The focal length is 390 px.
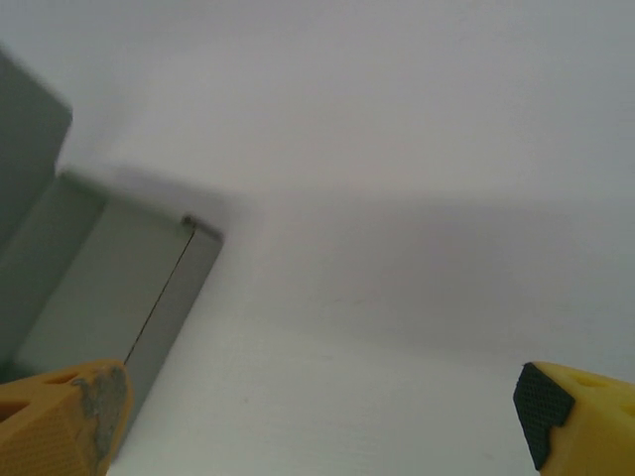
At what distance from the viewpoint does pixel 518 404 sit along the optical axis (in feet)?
0.302

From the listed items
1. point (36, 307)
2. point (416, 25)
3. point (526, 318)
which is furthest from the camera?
point (416, 25)

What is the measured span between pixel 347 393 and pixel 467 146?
167mm

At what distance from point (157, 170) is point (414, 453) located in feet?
0.813

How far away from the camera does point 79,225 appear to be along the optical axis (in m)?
0.272

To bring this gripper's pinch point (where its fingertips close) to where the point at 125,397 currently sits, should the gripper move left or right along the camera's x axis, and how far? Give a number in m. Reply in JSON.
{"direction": "left", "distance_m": 0.048}

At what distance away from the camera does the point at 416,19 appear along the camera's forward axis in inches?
11.30

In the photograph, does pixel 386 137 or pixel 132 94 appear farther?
pixel 132 94

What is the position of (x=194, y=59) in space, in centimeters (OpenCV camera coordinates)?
(-10.2, -14.5, 31.4)

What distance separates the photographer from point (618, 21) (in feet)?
0.839

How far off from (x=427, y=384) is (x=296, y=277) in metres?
0.095

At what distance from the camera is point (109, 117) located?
1.019 ft

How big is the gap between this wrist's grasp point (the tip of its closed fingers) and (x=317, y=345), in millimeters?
131

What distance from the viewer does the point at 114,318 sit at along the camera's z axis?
0.251 meters

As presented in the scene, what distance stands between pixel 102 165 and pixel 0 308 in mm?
120

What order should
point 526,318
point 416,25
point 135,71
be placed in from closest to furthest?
point 526,318
point 416,25
point 135,71

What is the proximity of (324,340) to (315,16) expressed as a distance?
25.0cm

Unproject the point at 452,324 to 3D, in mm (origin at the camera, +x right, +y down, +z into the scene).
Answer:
(73, 48, 212)

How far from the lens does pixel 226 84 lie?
299 millimetres

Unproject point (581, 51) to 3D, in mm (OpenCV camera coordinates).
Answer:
(173, -123, 253)

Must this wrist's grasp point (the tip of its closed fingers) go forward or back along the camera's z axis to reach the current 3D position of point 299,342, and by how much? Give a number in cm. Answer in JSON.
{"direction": "forward", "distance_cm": 13.1}

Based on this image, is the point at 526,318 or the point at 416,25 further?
the point at 416,25

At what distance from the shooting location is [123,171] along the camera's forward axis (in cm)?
29.0

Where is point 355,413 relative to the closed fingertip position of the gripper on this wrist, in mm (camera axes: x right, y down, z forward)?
(18, 58, 113)

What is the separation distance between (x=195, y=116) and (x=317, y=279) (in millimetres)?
161

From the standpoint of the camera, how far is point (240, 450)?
21.1 centimetres

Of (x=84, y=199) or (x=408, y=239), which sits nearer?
(x=408, y=239)
